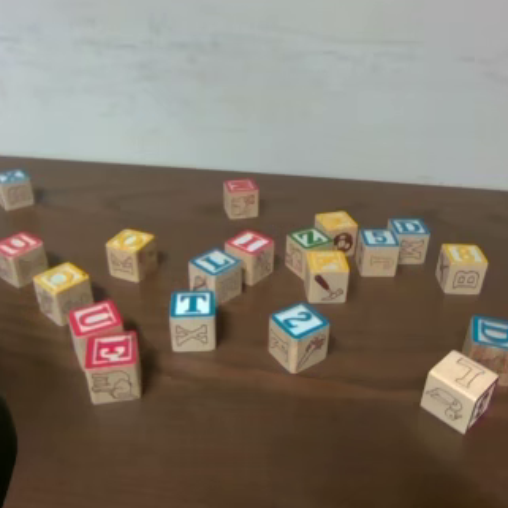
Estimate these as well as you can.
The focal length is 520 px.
Is pulling the block at (459, 380) to the right in the photo a way to move it away from the red-faced cube at (249, 247)?
yes
A person stands opposite the camera, facing it. Is 'reach left from the block at (459, 380)' the right advice for getting the red-faced cube at (249, 247)?
no
